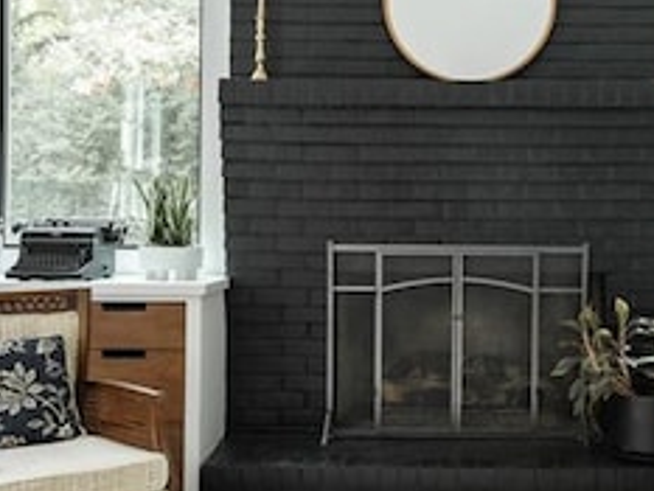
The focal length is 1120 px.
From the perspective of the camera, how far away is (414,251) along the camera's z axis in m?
4.62

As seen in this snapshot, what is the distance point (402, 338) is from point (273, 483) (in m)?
0.83

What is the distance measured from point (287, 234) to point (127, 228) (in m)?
0.72

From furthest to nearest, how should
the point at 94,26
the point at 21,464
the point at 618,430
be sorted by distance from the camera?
the point at 94,26 → the point at 618,430 → the point at 21,464

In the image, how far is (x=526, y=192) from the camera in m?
4.57

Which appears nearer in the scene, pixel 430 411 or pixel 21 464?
pixel 21 464

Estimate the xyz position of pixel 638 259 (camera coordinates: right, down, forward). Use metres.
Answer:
(1.30, 0.06, 4.53)

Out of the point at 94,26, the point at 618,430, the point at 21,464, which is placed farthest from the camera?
the point at 94,26

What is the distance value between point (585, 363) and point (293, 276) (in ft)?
4.16

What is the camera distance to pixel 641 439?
4121 millimetres

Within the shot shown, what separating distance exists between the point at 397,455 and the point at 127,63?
2076 millimetres

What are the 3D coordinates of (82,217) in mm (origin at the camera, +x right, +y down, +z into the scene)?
(-1046, -126, 5008)

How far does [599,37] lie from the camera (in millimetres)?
4552

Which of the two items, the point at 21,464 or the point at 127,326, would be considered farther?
the point at 127,326

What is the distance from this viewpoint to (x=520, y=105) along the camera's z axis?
4473 millimetres

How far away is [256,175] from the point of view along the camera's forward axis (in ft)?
15.3

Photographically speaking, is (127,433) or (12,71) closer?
(127,433)

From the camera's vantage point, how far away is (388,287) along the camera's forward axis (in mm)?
4654

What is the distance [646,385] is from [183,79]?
2358mm

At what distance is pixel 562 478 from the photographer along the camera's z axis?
13.4 feet

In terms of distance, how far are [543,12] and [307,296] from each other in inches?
60.7

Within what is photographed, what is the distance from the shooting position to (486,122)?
4.57 metres

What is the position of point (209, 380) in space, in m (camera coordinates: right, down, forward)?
(-0.45, 0.52, 4.46)
